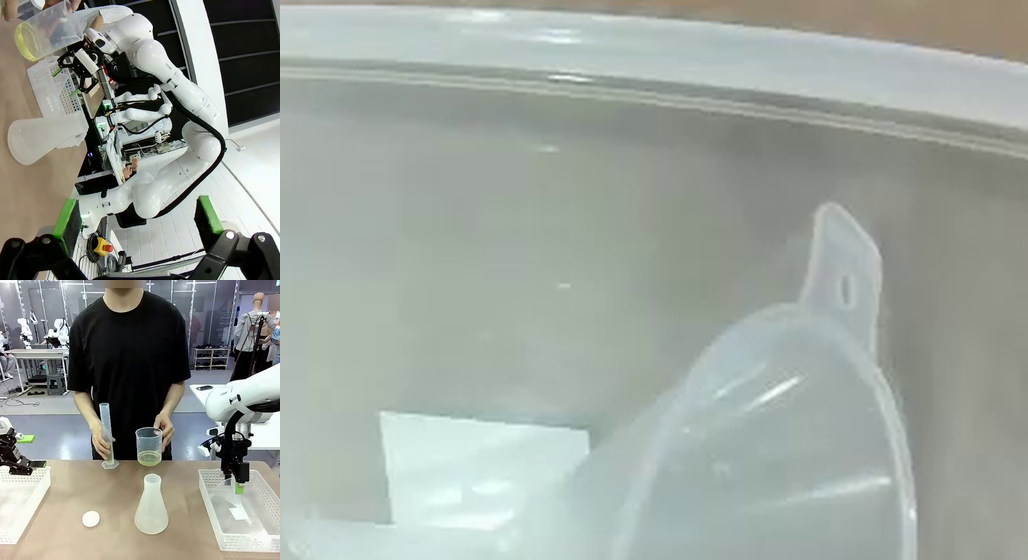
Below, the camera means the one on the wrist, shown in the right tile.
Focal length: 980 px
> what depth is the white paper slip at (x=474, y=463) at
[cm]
21cm
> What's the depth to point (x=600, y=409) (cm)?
20cm
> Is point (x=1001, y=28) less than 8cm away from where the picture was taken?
no
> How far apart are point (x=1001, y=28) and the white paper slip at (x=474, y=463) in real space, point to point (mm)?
143mm
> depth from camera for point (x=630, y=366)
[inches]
8in
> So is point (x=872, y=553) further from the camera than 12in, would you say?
no
